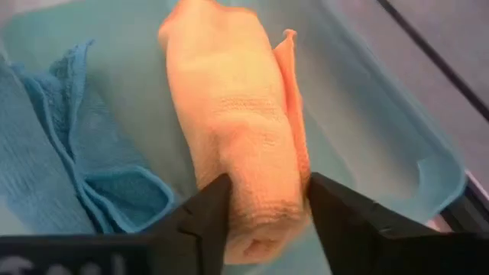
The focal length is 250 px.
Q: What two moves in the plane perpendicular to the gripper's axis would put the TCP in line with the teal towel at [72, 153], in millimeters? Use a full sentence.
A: Aligning the claw with the teal towel at [72, 153] in the end effector's frame takes 102 millimetres left and 3 millimetres up.
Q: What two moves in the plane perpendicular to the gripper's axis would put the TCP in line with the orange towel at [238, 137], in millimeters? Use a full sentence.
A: Aligning the claw with the orange towel at [238, 137] in the end effector's frame takes 14 millimetres left and 20 millimetres up.
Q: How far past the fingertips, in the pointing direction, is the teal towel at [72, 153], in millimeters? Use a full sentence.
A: The along-axis distance from the fingertips to the teal towel at [72, 153] works out to 22 millimetres.
